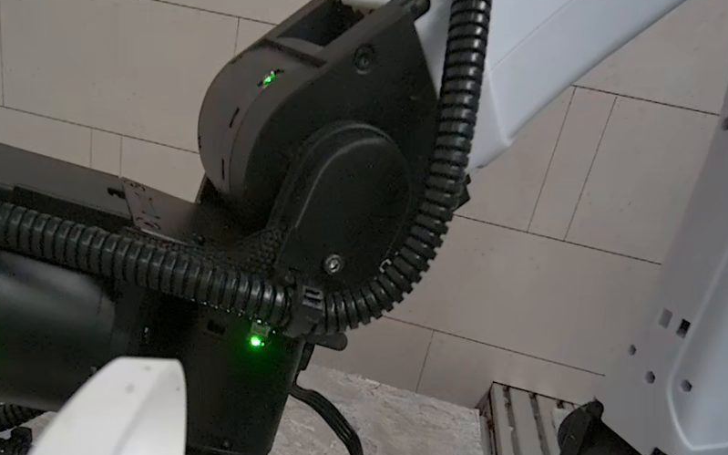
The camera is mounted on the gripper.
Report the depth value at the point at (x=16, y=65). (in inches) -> 27.3 in
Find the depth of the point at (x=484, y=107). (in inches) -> 8.0 in
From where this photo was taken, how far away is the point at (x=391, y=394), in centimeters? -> 64.3 cm
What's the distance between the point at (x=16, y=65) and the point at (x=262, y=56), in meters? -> 0.622 m
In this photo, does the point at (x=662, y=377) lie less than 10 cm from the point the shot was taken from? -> no
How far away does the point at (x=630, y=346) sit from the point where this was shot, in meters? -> 0.355 m
